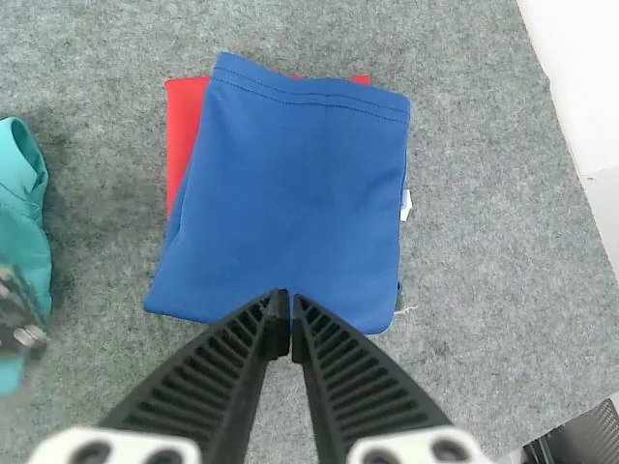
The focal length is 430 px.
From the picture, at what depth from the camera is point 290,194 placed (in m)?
0.272

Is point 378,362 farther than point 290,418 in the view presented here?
No

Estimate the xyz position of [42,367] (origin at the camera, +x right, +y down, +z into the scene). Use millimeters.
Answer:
(-176, 86, 278)

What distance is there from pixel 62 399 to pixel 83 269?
0.275 feet

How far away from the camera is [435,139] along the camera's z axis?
382 millimetres

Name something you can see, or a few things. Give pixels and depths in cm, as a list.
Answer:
- blue shirt (290, 185): 27.3 cm

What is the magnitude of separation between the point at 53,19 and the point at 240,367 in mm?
319

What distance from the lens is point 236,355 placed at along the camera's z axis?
104mm

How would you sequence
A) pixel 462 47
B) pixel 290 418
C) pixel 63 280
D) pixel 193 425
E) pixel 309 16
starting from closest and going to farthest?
pixel 193 425 → pixel 63 280 → pixel 290 418 → pixel 309 16 → pixel 462 47

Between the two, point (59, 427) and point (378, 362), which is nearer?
point (378, 362)

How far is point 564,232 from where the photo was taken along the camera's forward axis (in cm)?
40.9

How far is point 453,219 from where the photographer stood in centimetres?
37.8

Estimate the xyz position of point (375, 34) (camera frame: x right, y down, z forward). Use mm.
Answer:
(49, -171, 377)

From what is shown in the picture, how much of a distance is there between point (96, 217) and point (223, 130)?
11.0 centimetres

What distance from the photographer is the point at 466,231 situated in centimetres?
38.0

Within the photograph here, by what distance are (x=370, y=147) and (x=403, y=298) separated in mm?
136

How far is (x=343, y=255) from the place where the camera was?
0.268 m

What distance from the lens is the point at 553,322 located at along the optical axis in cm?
39.3
